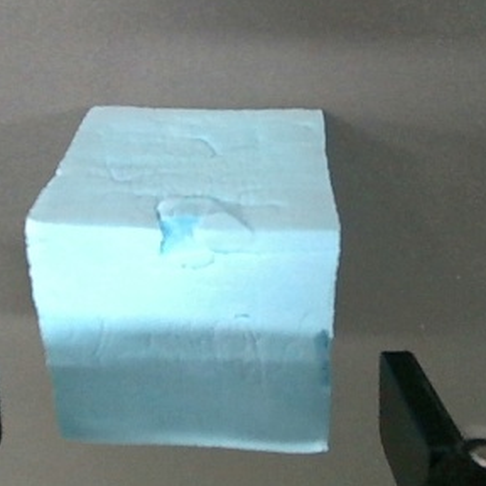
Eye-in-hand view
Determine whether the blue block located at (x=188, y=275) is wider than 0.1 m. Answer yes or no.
no
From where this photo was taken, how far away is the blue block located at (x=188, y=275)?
0.120 m
